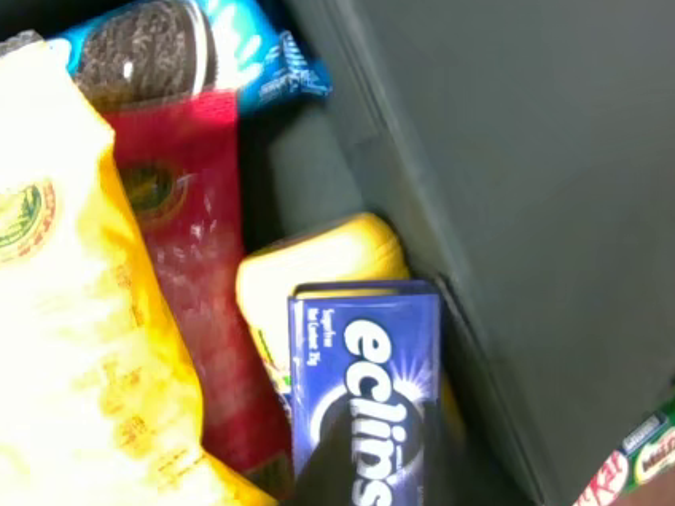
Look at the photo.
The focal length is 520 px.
1. Which object has the greater depth, the surface at (481,334) or the surface at (242,191)?
surface at (242,191)
2. Which object has the greater depth, the surface at (311,404) or the surface at (43,26)?
surface at (43,26)
3. what is distance of the surface at (433,220) to the camera
Measure in inches. Leave out the unit.
5.2
4. For this image, determine the depth of the surface at (557,505). Measure in inches. Leave out the unit.
5.7
5. Could you estimate how far the surface at (280,285) is from the camera? Measure in inches. Leave out the unit.
6.0
6. Judging from the image, how far is the surface at (433,220) from the surface at (280,285)? Measure in inches. Leave out the unit.
1.9
7. Say how far the surface at (242,191) is from the surface at (557,505). Measure in inches. Leave out the unit.
5.8
